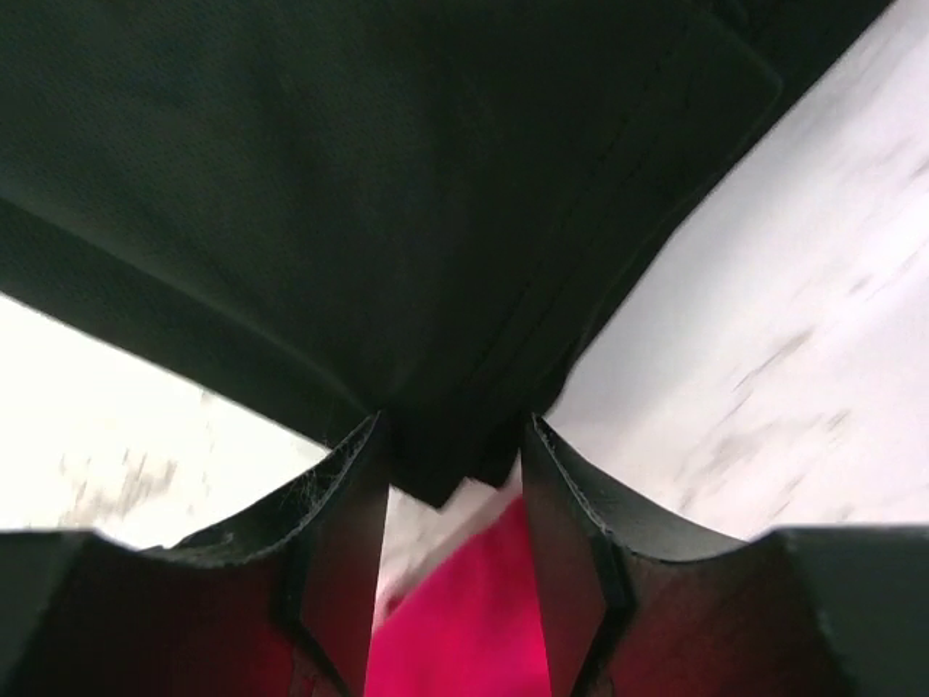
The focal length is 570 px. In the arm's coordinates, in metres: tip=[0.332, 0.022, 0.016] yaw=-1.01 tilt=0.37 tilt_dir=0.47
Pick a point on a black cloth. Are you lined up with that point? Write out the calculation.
Black cloth: pixel (340, 211)
Where the gripper would land: (454, 423)
Gap right in the image ≈ -0.026 m
Gap up in the image ≈ 0.055 m
Image right, in the arm's axes = (cos(yaw), sin(yaw)) = (cos(-1.01), sin(-1.01)) = (0.532, -0.847)
Image up, in the arm's axes = (-sin(yaw), cos(yaw)) = (0.847, 0.532)
Move = gap right * image right + gap up * image up = -0.026 * (0.532, -0.847) + 0.055 * (0.847, 0.532) = (0.033, 0.051) m
New position = tip + move = (0.332, 0.022) + (0.033, 0.051) = (0.365, 0.073) m
Distance to move = sqrt(0.033^2 + 0.051^2) = 0.061 m
Lined up (within 0.02 m)? 0.061 >= 0.02, so no
